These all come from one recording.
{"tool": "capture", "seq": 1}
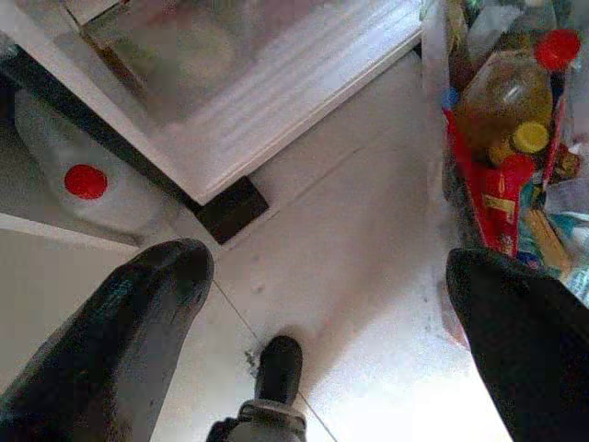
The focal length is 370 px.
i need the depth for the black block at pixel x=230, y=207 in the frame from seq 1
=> 62.9 centimeters
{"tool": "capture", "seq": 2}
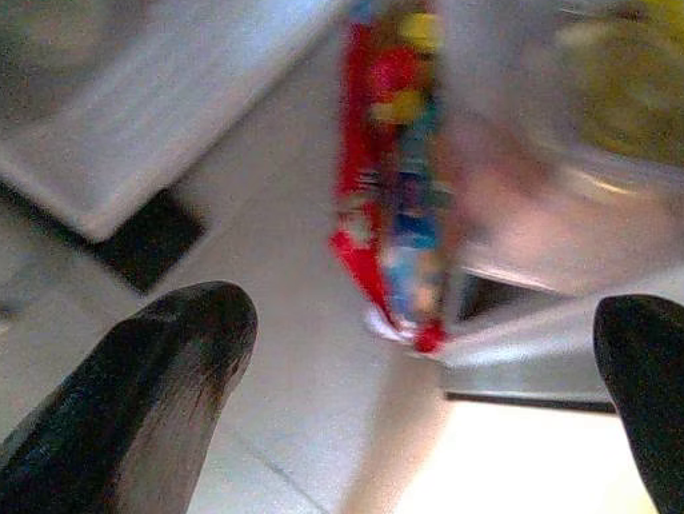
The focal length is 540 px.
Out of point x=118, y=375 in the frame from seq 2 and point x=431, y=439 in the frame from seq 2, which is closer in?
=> Point x=118, y=375 in the frame from seq 2
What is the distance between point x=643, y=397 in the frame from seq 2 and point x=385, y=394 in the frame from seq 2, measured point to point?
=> 58.7 centimeters
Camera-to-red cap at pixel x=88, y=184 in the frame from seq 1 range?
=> 43.9 centimeters
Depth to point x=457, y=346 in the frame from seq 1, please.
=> 62.2 centimeters
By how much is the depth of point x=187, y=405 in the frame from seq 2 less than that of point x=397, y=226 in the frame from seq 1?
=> 57.2 centimeters
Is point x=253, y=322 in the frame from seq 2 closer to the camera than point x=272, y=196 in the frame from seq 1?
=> Yes
